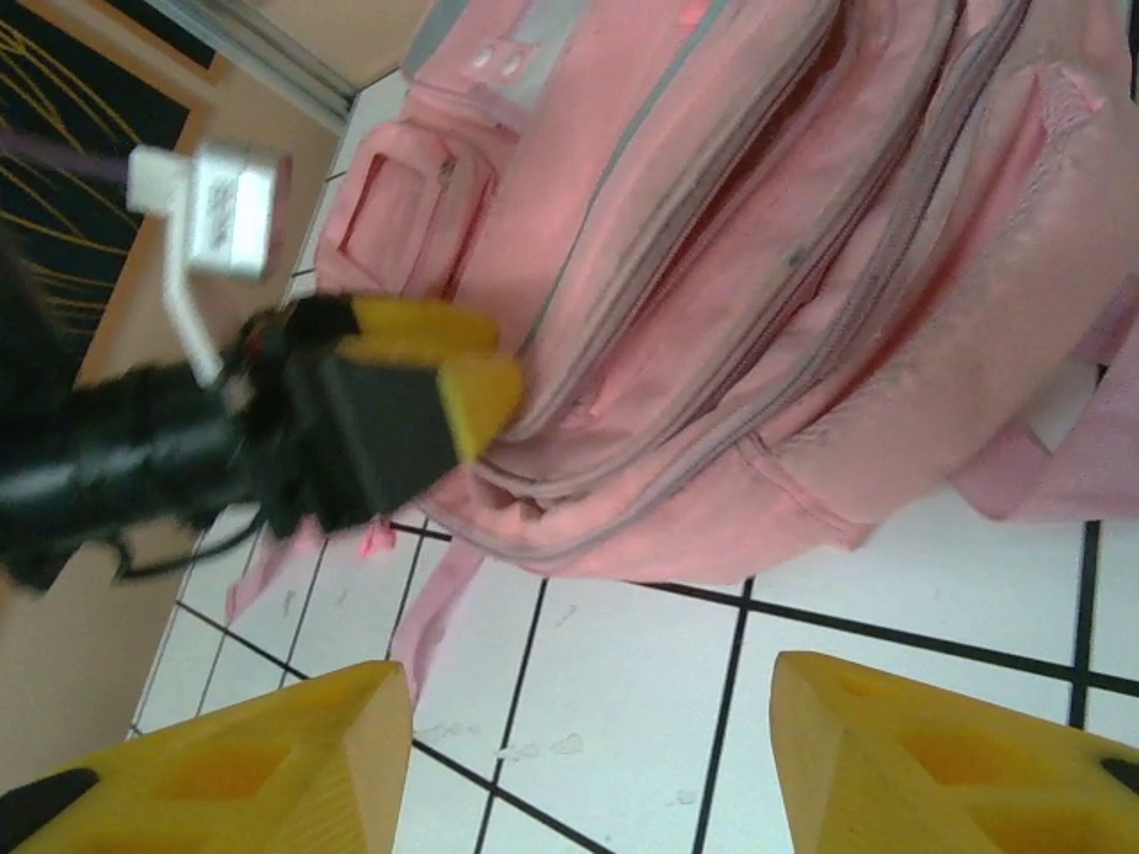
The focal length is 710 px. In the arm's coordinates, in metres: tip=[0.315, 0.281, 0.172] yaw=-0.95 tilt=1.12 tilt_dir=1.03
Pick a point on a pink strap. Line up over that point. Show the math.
Pink strap: at (420, 630)
Where the gripper would land: (940, 754)
Gap right in the image ~ -0.235 m
Gap up in the image ~ 0.073 m
Image right, in the arm's axes = (cos(yaw), sin(yaw)) = (cos(-0.95), sin(-0.95)) = (0.582, -0.813)
Image up, in the arm's axes = (-sin(yaw), cos(yaw)) = (0.813, 0.582)
Move = gap right * image right + gap up * image up = -0.235 * (0.582, -0.813) + 0.073 * (0.813, 0.582) = (-0.077, 0.234) m
Target = tip + move = (0.315, 0.281) + (-0.077, 0.234) = (0.238, 0.515) m
Length of the move = sqrt((-0.077)**2 + 0.234**2) = 0.246 m
Lined up before moving (within 0.02 m)? 0.246 >= 0.02, so no
